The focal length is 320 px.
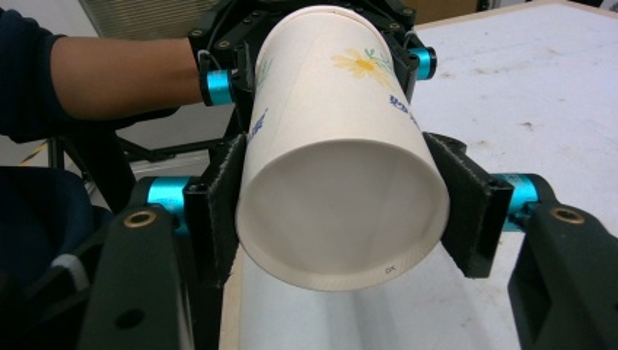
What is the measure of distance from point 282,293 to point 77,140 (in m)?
0.373

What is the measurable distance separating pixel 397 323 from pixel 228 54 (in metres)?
0.164

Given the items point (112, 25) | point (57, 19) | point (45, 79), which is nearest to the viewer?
point (45, 79)

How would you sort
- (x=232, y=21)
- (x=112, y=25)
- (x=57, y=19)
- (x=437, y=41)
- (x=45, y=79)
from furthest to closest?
(x=112, y=25) > (x=57, y=19) > (x=437, y=41) > (x=45, y=79) > (x=232, y=21)

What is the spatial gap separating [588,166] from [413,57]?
18.8 cm

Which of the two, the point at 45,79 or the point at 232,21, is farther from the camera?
the point at 45,79

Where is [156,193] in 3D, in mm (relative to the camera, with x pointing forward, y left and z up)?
(79, 38, -4)

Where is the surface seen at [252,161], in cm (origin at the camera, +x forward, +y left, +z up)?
(7.7, 1.3, 0.4)

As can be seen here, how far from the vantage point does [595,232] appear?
0.063m

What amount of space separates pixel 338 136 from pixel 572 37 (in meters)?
0.501

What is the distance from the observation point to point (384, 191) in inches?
2.96

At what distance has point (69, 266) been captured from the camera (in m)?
0.067

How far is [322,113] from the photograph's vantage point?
7.5 cm

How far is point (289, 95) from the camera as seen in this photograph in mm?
86

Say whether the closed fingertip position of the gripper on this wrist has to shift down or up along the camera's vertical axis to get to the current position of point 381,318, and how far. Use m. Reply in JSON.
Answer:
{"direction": "down", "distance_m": 0.071}

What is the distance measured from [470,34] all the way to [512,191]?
0.487 meters

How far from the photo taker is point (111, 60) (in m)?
0.302

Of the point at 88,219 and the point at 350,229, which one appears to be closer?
the point at 350,229

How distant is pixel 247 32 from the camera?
0.158 meters

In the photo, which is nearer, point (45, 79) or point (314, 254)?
point (314, 254)

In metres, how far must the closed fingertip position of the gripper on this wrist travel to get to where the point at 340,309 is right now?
0.098

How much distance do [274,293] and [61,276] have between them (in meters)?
0.145

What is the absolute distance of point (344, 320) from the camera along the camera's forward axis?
0.176 metres

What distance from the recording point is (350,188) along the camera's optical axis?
2.93 inches

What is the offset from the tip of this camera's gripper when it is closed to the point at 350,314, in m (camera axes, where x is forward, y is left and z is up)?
(0.066, -0.015, -0.070)

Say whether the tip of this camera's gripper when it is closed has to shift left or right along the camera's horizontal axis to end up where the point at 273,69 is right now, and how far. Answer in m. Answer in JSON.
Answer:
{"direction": "left", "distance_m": 0.021}

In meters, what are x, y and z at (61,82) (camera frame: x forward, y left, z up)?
(0.301, 0.236, 0.089)
